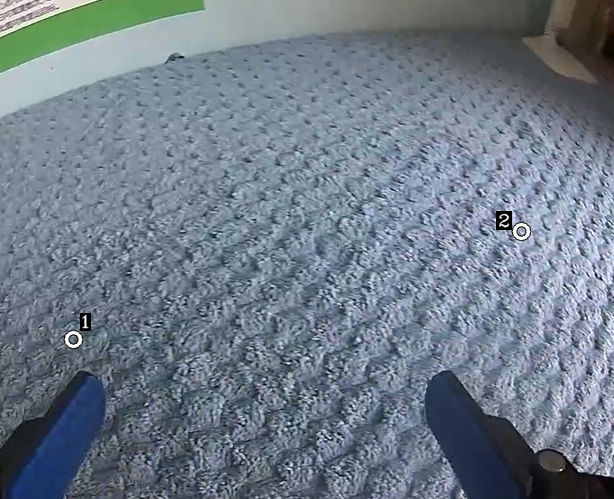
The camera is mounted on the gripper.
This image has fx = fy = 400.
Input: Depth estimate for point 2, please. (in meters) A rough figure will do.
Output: around 0.32 m
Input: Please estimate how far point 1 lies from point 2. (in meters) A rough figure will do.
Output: around 0.38 m
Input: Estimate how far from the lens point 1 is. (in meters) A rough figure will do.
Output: around 0.25 m
